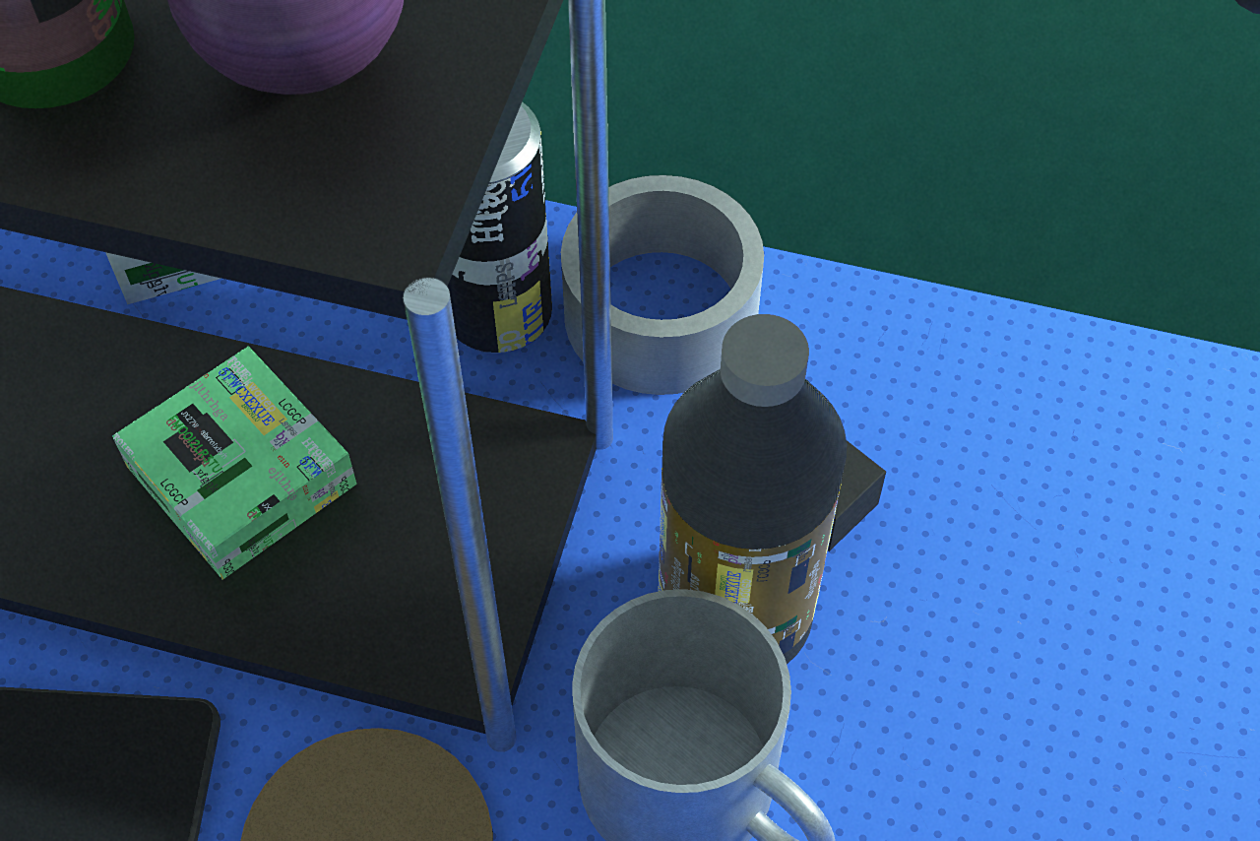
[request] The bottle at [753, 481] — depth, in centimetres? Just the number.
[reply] 61.6
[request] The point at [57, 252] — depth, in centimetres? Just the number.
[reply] 86.8
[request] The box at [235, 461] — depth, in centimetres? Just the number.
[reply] 75.4
